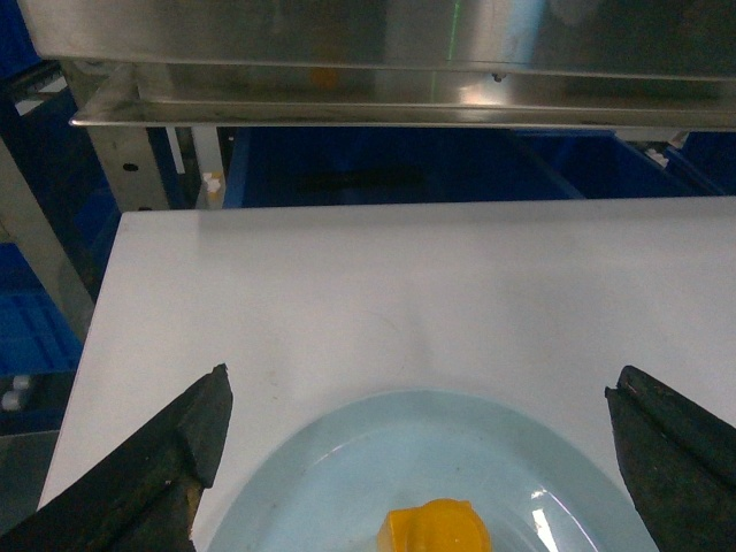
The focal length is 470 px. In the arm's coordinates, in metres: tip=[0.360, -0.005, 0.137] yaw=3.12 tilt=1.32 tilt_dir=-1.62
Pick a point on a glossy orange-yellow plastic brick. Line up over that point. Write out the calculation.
Glossy orange-yellow plastic brick: pixel (443, 526)
Where the gripper would land: (383, 517)
Error right in the image ≈ 0.017 m
Error up in the image ≈ -0.007 m
Image right, in the arm's axes = (cos(yaw), sin(yaw)) = (cos(3.12), sin(3.12)) = (-1.000, 0.022)
Image up, in the arm's axes = (-sin(yaw), cos(yaw)) = (-0.022, -1.000)
Move = error right * image right + error up * image up = 0.017 * (-1.000, 0.022) + (-0.007) * (-0.022, -1.000) = (-0.017, 0.007) m
Target = tip + move = (0.360, -0.005) + (-0.017, 0.007) = (0.343, 0.002) m
Length of the move = sqrt((-0.017)^2 + 0.007^2) = 0.018 m
Lined up before moving (within 0.02 m)? 0.018 < 0.02, so yes
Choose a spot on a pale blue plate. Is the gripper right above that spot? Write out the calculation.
Pale blue plate: pixel (392, 451)
Where the gripper would land: (383, 517)
Error right in the image ≈ 0.009 m
Error up in the image ≈ 0.040 m
Image right, in the arm's axes = (cos(yaw), sin(yaw)) = (cos(3.12), sin(3.12)) = (-1.000, 0.022)
Image up, in the arm's axes = (-sin(yaw), cos(yaw)) = (-0.022, -1.000)
Move = error right * image right + error up * image up = 0.009 * (-1.000, 0.022) + 0.040 * (-0.022, -1.000) = (-0.010, -0.040) m
Target = tip + move = (0.360, -0.005) + (-0.010, -0.040) = (0.350, -0.045) m
Length of the move = sqrt((-0.010)^2 + (-0.040)^2) = 0.041 m
Lined up (within 0.02 m)? 0.041 >= 0.02, so no
